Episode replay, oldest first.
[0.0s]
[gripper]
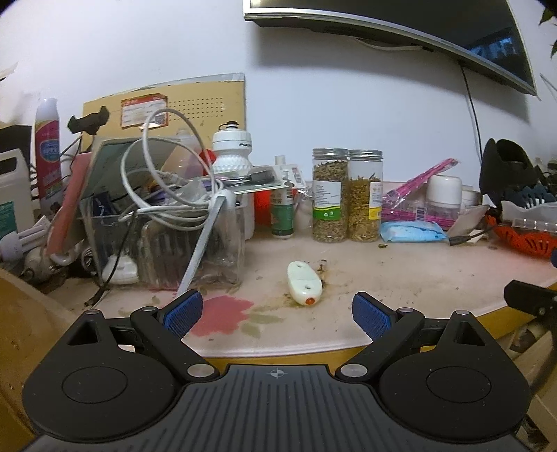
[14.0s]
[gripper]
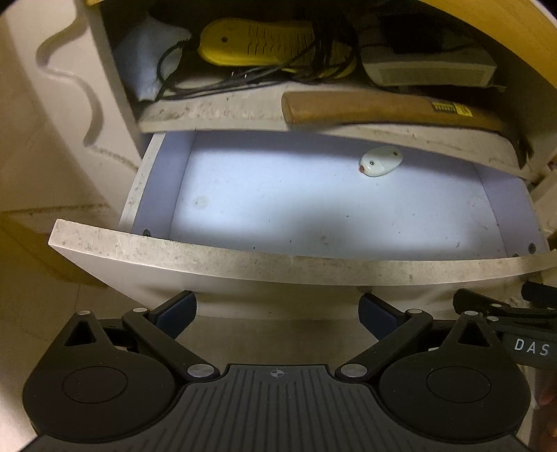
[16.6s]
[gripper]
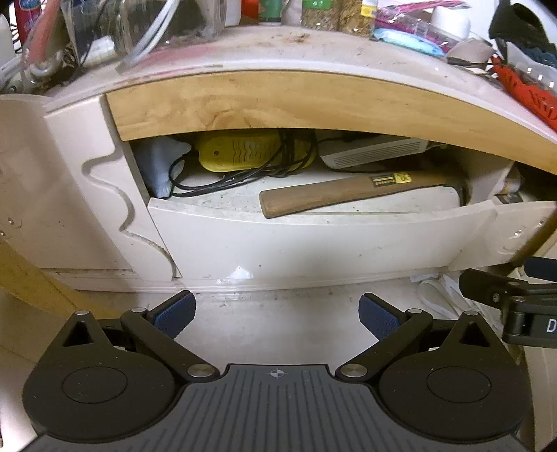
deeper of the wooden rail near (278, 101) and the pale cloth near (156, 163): pale cloth
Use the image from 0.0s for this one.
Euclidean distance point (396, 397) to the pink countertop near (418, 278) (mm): 255
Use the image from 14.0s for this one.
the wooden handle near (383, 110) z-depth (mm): 176
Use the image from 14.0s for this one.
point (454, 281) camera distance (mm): 128
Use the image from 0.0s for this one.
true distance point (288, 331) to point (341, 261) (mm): 158
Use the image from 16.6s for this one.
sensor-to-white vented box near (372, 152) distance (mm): 309
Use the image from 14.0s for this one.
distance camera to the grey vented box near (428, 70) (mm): 184
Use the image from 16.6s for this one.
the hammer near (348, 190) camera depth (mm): 288
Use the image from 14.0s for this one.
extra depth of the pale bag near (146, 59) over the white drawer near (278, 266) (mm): 40
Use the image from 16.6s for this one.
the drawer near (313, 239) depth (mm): 305
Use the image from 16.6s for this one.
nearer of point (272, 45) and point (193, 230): point (272, 45)
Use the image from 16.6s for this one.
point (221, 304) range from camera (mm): 423
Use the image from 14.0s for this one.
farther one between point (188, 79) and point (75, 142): point (188, 79)
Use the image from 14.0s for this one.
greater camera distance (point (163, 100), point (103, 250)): point (163, 100)
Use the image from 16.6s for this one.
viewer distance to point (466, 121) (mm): 175
